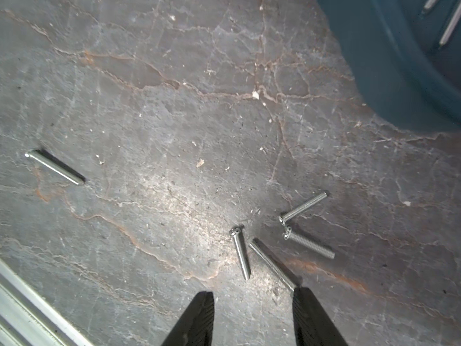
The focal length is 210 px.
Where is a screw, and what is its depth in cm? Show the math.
Position in the image: (301, 240)
Endpoints: (285, 231), (333, 258)
Apparent size = √((333 - 285)² + (258 - 231)²) = 55 px
True size ≈ 3.4 cm
Depth = focal length · true size / apparent size = 210 · 3.4 / 55 = 13.0 cm
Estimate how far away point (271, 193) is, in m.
0.141
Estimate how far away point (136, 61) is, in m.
0.146
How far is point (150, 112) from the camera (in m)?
0.148
